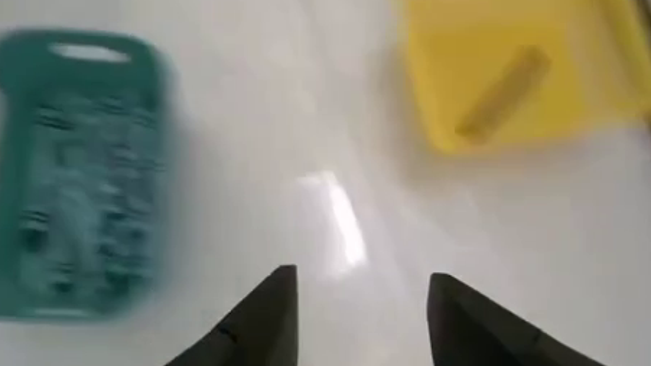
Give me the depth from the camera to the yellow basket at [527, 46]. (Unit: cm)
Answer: 34.3 cm.
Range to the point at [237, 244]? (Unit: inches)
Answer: 11.5 in.
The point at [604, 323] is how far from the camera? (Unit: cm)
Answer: 31.2 cm.
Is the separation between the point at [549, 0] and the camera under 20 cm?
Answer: No.
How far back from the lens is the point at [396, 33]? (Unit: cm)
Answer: 33.7 cm.
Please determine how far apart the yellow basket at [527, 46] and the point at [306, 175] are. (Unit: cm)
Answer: 18.8 cm.
